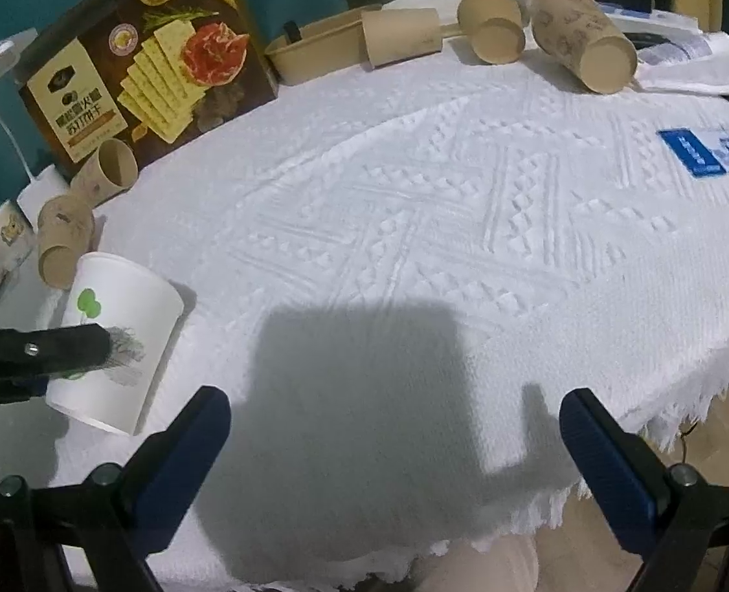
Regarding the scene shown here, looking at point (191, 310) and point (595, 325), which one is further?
point (191, 310)

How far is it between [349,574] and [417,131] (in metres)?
0.290

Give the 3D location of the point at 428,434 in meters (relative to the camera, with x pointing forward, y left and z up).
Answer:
(0.145, -0.024, -0.053)

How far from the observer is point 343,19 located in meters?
0.489

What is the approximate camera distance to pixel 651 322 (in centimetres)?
13.6

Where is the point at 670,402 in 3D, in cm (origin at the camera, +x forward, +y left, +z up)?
(12.8, -12.9, -4.8)

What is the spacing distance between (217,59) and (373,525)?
1.650ft

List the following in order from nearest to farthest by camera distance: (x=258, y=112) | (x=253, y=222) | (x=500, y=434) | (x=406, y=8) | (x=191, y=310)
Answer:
(x=500, y=434), (x=191, y=310), (x=253, y=222), (x=406, y=8), (x=258, y=112)

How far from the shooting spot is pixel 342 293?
0.205 metres

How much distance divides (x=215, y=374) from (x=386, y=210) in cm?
13.6

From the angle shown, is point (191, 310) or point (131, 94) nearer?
point (191, 310)

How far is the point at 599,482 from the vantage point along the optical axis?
0.252 ft

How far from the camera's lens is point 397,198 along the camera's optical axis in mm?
240

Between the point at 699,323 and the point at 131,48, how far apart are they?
0.592m

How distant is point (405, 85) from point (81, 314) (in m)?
0.343

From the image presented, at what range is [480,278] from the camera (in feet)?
0.596

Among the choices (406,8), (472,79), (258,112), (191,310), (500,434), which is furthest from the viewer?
(258,112)

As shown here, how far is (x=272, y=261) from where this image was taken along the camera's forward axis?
242 millimetres

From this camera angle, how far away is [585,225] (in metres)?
0.178

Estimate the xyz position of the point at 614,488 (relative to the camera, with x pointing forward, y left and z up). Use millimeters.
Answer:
(69, -55, -45)

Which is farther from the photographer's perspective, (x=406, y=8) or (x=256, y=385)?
(x=406, y=8)

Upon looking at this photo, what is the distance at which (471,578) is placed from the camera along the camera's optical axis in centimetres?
26.7

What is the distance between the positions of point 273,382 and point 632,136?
0.266 meters
